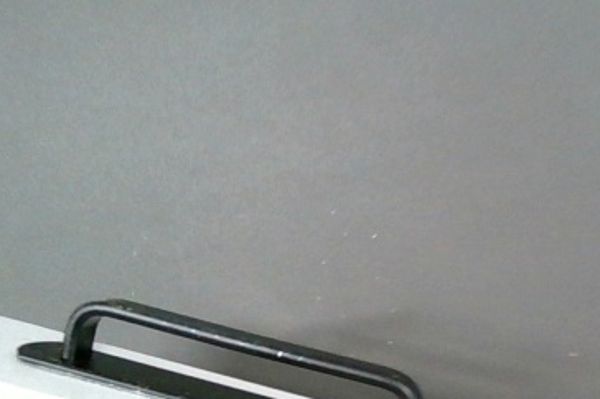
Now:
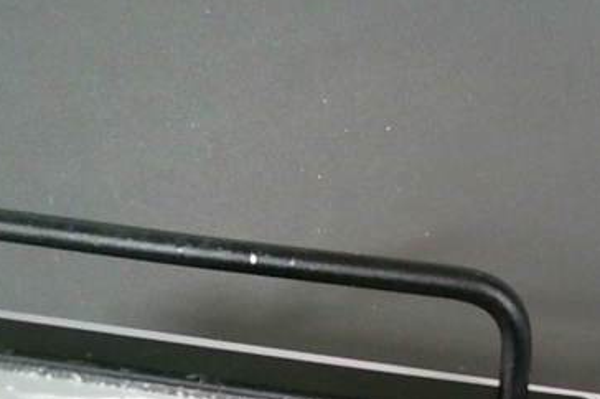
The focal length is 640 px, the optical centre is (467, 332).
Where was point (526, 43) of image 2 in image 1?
[473, 191]
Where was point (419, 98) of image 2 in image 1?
[397, 218]
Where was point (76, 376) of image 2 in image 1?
out of view
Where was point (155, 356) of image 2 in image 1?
[220, 397]
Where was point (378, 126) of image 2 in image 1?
[367, 233]
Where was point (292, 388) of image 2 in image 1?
out of view
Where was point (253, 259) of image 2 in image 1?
[280, 354]
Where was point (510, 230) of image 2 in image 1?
[449, 313]
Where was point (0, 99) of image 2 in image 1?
[108, 182]
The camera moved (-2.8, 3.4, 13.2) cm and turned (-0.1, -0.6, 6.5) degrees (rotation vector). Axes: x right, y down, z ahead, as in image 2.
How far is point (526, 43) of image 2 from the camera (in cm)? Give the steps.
Same point in image 1: (473, 191)
Lens distortion: small
Without the rotation = (473, 191) rotated by (0.1, 0.6, -6.5) degrees = (464, 190)
Parallax in y = 190 - 43 = 147 px
Pixels from centre = 190 - 332 = -142 px
Depth = (focal length * move down - pixels from centre * move ahead) / parallax = (640 * 3.4 - (-142) * 13.2) / 147 = (2176 - (-1874.4)) / 147 = 4050.4 / 147 = 27.6 cm
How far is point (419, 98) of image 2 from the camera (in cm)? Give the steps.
Same point in image 1: (397, 218)
Lens distortion: small
Without the rotation = (397, 218) rotated by (0.1, 0.6, -6.5) degrees = (391, 225)
Parallax in y = 225 - 98 = 127 px
Pixels from centre = 225 - 332 = -107 px
Depth = (focal length * move down - pixels from centre * move ahead) / parallax = (640 * 3.4 - (-107) * 13.2) / 127 = (2176 - (-1412.4)) / 127 = 3588.4 / 127 = 28.3 cm
